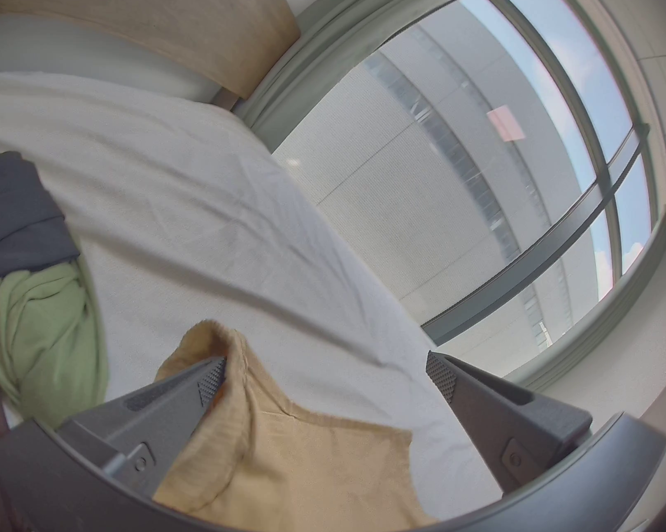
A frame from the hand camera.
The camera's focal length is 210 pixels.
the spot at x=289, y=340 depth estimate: 30.2 cm
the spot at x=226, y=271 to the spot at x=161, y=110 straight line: 45.4 cm
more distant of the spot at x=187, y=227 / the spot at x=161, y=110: the spot at x=161, y=110
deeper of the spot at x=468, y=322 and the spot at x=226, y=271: the spot at x=468, y=322
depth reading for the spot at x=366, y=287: 75.7 cm
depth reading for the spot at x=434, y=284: 115.7 cm
